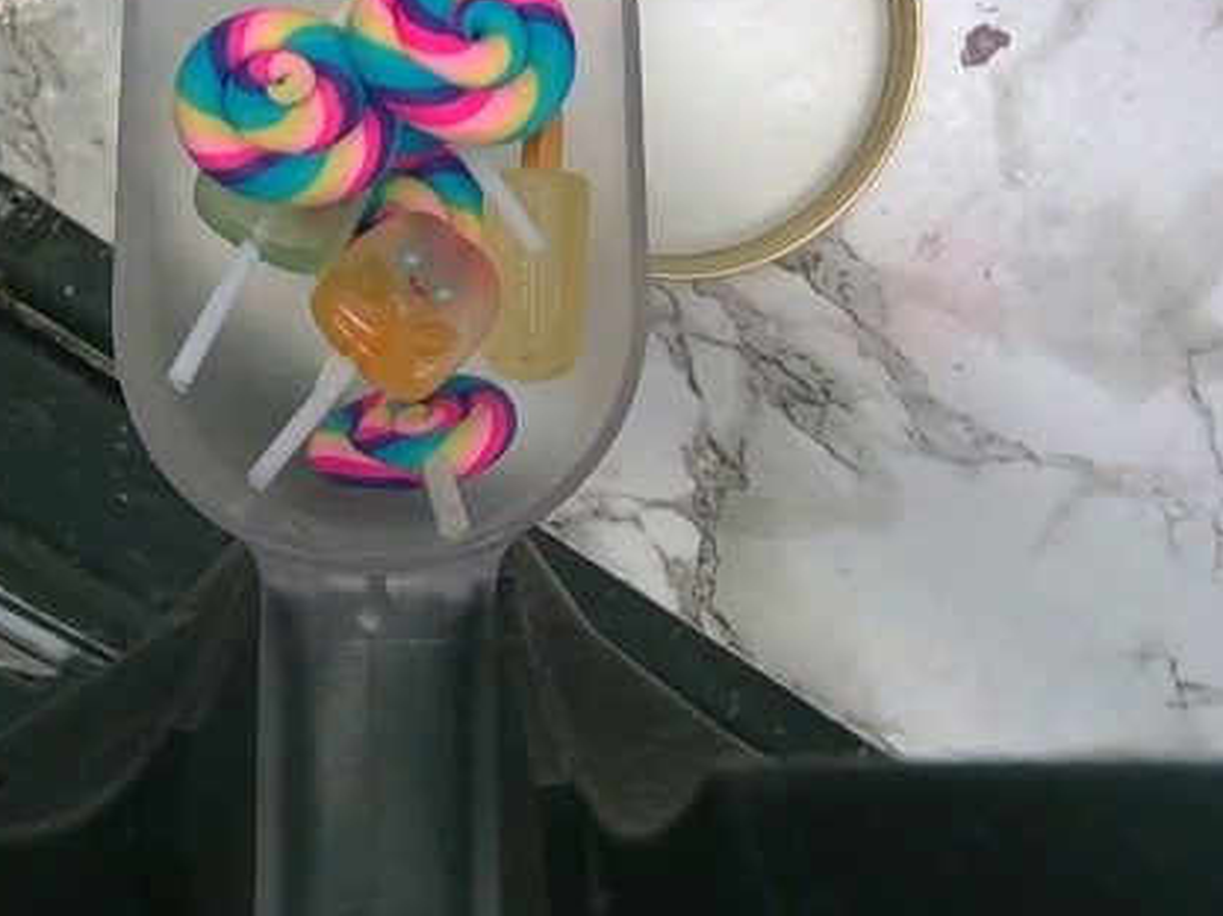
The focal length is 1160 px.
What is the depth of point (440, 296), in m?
0.130
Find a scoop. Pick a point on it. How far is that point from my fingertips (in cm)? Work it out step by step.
Where the fingertips would meet: pixel (396, 563), depth ≈ 14.9 cm
Scoop: pixel (378, 823), depth ≈ 11.8 cm
Forward = object depth - fingertip depth = 11.8 - 14.9 = -3.1 cm
Right of the fingertips ≈ -0.1 cm
Down from the fingertips ≈ 2.3 cm
Straight-line distance = √(forward² + right² + down²) = √((-3.1)² + (-0.1)² + 2.3²) = 3.9 cm
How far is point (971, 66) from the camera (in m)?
0.233
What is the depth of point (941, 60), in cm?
23.3
